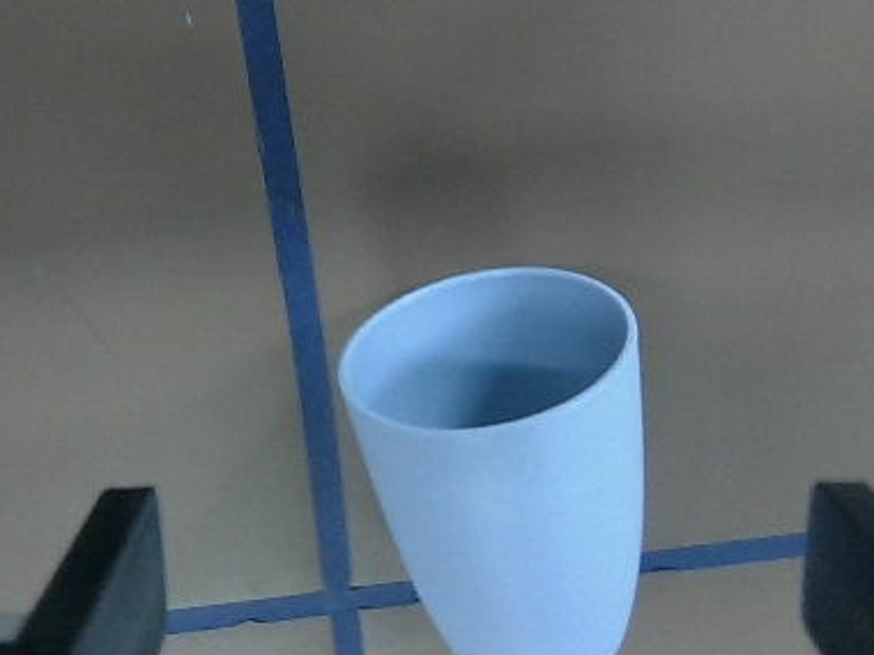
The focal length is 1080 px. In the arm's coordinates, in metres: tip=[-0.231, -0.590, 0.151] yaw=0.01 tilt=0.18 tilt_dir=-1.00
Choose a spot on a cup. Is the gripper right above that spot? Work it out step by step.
Cup: pixel (491, 387)
Where the gripper would land: (396, 198)
Error right in the image ≈ 0.026 m
Error up in the image ≈ -0.058 m
Image right, in the arm's axes = (cos(yaw), sin(yaw)) = (cos(0.01), sin(0.01)) = (1.000, 0.010)
Image up, in the arm's axes = (-sin(yaw), cos(yaw)) = (-0.010, 1.000)
Move = error right * image right + error up * image up = 0.026 * (1.000, 0.010) + (-0.058) * (-0.010, 1.000) = (0.027, -0.058) m
Goal = tip + move = (-0.231, -0.590) + (0.027, -0.058) = (-0.204, -0.648) m
Length of the move = sqrt(0.027^2 + (-0.058)^2) = 0.064 m
Lined up (within 0.02 m)? 0.064 >= 0.02, so no
